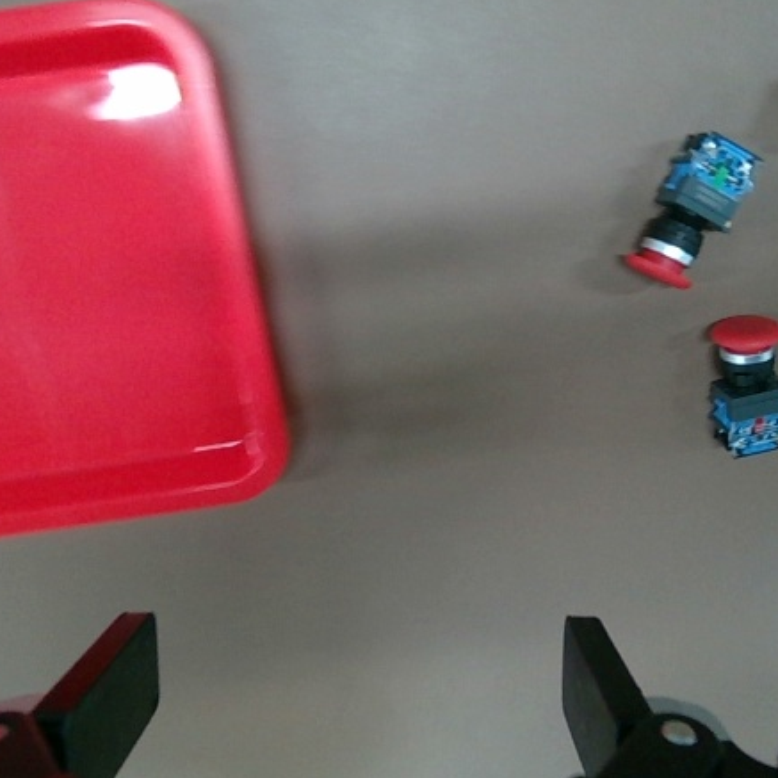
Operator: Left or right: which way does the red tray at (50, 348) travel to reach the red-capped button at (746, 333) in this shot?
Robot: Right
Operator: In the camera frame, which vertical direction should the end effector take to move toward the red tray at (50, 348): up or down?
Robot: Up
